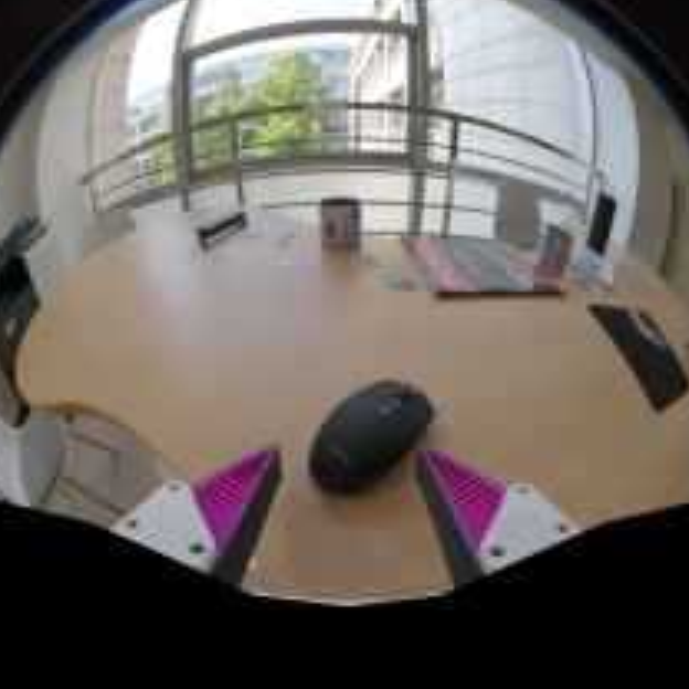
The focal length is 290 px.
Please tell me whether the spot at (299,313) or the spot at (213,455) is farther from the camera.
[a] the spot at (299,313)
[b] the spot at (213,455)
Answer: [a]
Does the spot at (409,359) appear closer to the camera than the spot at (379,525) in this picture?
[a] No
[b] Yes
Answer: [a]
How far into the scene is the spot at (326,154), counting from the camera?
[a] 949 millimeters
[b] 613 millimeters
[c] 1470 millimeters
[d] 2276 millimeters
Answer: [c]
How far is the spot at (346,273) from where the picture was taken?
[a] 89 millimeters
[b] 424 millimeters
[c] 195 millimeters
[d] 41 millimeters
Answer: [b]
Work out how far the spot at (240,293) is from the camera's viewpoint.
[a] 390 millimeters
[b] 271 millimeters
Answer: [a]
